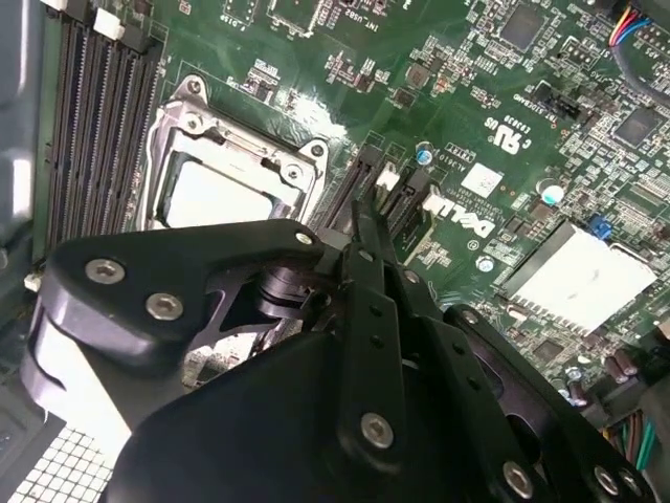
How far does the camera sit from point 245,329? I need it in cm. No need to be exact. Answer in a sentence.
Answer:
Point 245,329 sits 10 cm from the camera.
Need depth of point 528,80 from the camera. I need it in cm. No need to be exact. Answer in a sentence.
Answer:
Measured from the camera, point 528,80 is 15 cm away.
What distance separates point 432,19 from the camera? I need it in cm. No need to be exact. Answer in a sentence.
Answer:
In this image, the depth of point 432,19 is roughly 14 cm.
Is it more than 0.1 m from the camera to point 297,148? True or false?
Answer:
True.
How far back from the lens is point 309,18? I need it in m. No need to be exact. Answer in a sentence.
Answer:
The distance between the lens and point 309,18 is 0.15 m.
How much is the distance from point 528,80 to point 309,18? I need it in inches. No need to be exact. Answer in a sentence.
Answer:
Going straight from point 528,80 to point 309,18 covers 3 in.
